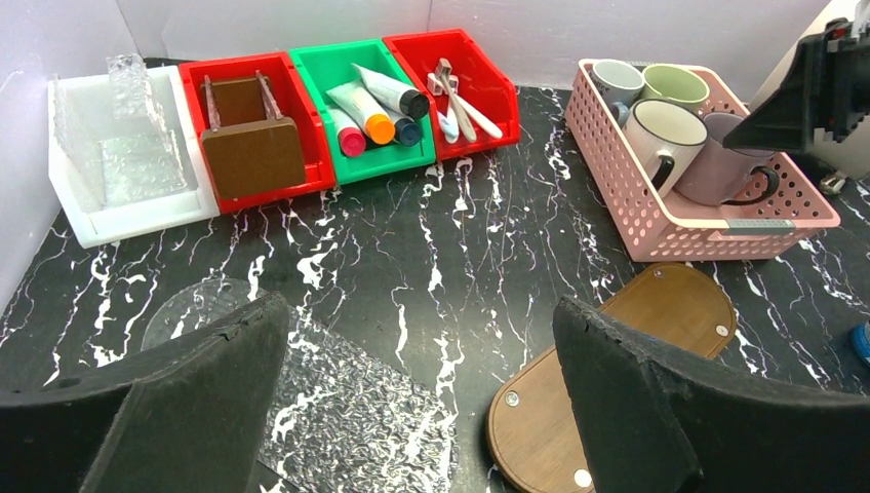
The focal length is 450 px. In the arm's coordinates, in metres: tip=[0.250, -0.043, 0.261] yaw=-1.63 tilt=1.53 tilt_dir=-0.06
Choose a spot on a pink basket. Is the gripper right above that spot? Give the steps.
Pink basket: at (672, 230)
Spot straight below the gripper: (382, 464)
Offset right in the image ≈ 0.275 m
Offset up in the image ≈ 0.210 m
Image right, in the arm's axes = (cos(yaw), sin(yaw)) = (cos(-1.63), sin(-1.63)) = (-0.059, -0.998)
Image up, in the arm's axes = (-sin(yaw), cos(yaw)) = (0.998, -0.059)
Move = offset right · image right + offset up · image up = 0.275 · (-0.059, -0.998) + 0.210 · (0.998, -0.059) = (0.193, -0.287) m
New position = tip + move = (0.250, -0.043) + (0.193, -0.287) = (0.443, -0.330) m
Distance to move = √(0.193² + (-0.287)²) = 0.346 m
Lined up (within 0.02 m)? 0.346 ≥ 0.02, so no
